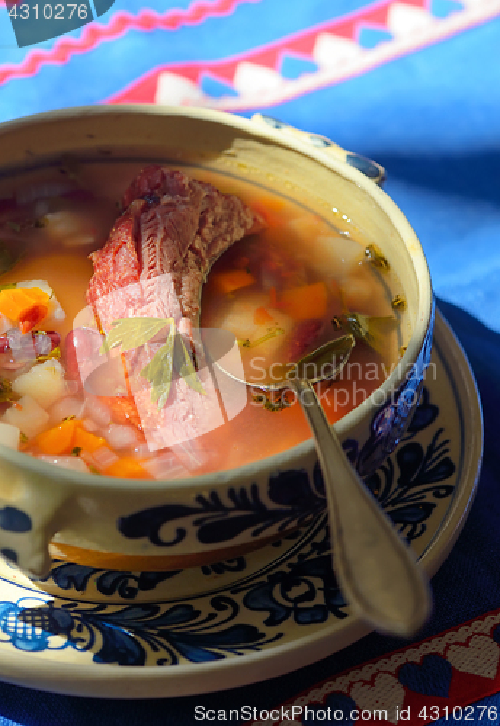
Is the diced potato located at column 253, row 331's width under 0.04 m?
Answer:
yes
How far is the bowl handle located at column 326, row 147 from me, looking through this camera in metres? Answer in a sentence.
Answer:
I'd estimate 0.391 m.
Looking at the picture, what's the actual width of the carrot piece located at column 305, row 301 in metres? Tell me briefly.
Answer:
Approximately 0.012 m.
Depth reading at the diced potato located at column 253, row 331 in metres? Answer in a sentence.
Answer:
The diced potato located at column 253, row 331 sits about 0.375 m away.
